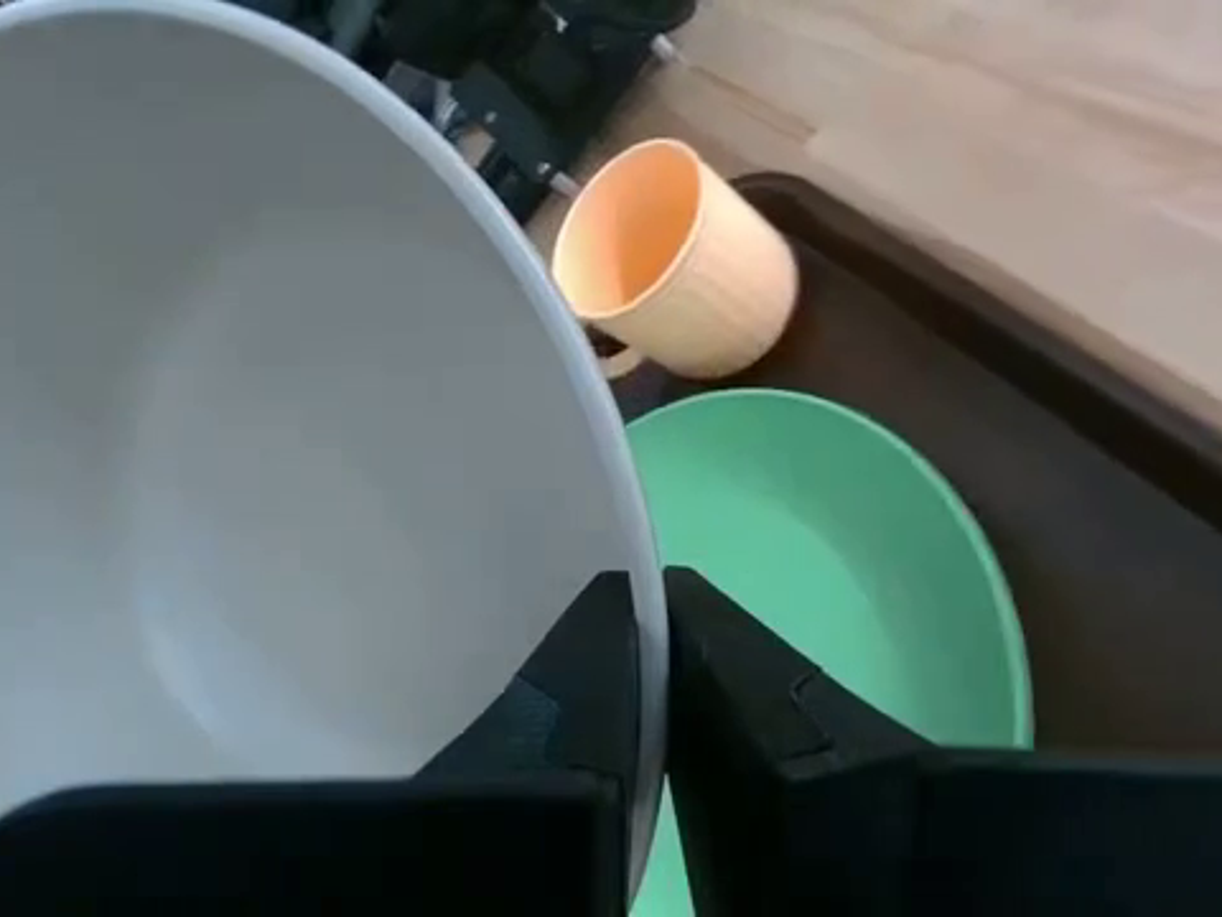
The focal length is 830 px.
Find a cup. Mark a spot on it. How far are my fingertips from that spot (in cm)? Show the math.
Where the fingertips would meet: pixel (643, 600), depth ~ 10.9 cm
Cup: pixel (678, 263), depth ~ 33.6 cm
Forward = object depth - fingertip depth = 33.6 - 10.9 = 22.7 cm
Right of the fingertips ~ 3.6 cm
Down from the fingertips ~ -9.8 cm
Total distance = sqrt(forward**2 + right**2 + down**2) = sqrt(22.7**2 + 3.6**2 + (-9.8)**2) = 25.0 cm
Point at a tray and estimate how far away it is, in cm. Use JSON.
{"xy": [1182, 564], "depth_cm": 26.2}
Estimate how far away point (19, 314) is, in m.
0.154
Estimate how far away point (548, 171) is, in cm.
56.4
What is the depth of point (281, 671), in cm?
16.9
